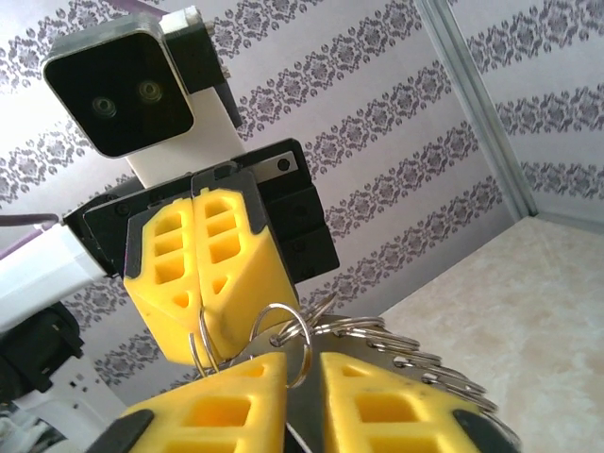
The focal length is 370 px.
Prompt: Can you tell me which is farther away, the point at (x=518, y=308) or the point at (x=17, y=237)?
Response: point at (x=17, y=237)

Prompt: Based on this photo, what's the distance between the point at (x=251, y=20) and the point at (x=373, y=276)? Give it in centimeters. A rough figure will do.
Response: 55

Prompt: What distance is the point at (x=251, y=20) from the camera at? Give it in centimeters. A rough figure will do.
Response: 66

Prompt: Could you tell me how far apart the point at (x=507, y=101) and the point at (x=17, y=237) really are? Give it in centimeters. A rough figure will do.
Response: 94

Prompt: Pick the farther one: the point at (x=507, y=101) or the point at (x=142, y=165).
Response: point at (x=507, y=101)

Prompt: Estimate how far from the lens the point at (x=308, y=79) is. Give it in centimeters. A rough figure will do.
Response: 70

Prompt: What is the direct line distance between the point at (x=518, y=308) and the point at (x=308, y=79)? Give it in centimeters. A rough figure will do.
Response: 53

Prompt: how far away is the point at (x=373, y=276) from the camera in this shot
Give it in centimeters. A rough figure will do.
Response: 81

